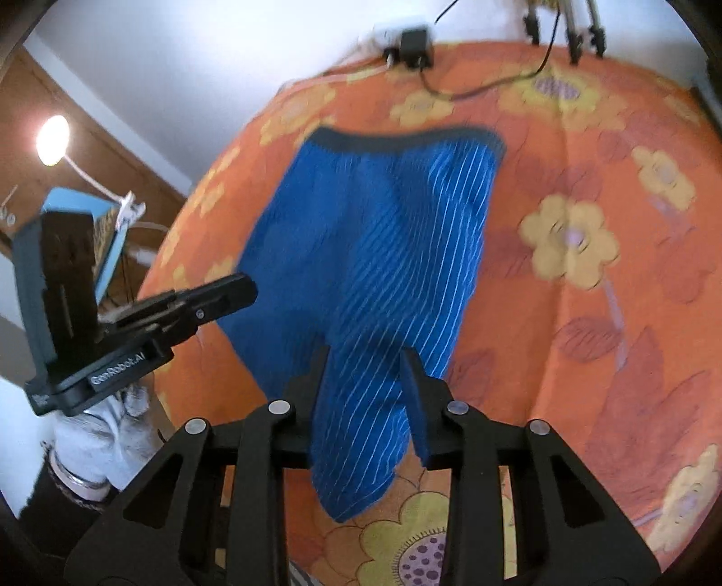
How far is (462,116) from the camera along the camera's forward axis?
0.21 m

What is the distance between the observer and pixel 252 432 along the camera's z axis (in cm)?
6.6

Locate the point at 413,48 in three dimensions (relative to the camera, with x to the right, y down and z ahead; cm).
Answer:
(6.5, -30.1, 25.5)

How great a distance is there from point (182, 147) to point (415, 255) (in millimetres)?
1419

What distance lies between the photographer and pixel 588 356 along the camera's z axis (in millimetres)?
104

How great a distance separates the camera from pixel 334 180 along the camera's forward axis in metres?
0.22

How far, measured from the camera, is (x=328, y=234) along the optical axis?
7.81 inches

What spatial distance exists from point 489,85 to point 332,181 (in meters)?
0.21

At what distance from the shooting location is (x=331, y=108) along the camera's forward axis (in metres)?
0.33

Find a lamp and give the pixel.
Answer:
(53, 140)

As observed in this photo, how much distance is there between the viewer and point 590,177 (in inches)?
5.40

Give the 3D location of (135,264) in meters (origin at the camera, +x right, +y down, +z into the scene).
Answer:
(-0.845, -0.073, 0.777)

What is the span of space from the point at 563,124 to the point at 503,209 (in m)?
0.12

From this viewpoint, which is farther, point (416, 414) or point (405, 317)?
point (405, 317)

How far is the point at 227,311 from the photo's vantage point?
0.15m

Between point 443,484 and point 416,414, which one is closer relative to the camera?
point 416,414

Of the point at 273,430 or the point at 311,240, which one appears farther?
the point at 311,240

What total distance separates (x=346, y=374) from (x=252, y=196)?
0.885ft
